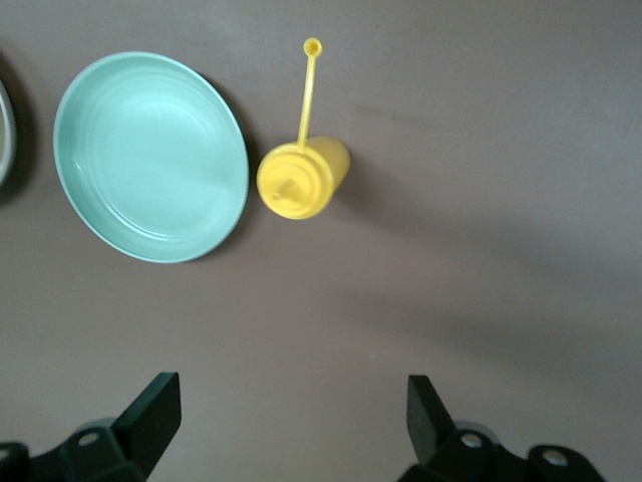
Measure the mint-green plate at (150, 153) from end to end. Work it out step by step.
True size: about 19.9 cm
Opposite edges: (102, 60), (200, 255)
Size in pixels = sqrt((200 - 102)^2 + (255 - 60)^2) = 218 px
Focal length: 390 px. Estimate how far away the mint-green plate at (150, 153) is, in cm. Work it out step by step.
Depth = focal length * true size / size in pixels = 390 * 19.9 / 218 = 35.6 cm
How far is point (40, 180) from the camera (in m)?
0.422
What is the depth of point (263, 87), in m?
0.361
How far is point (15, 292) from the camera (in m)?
0.471
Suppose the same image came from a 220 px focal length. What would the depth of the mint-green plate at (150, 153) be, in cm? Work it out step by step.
Depth = focal length * true size / size in pixels = 220 * 19.9 / 218 = 20.1 cm
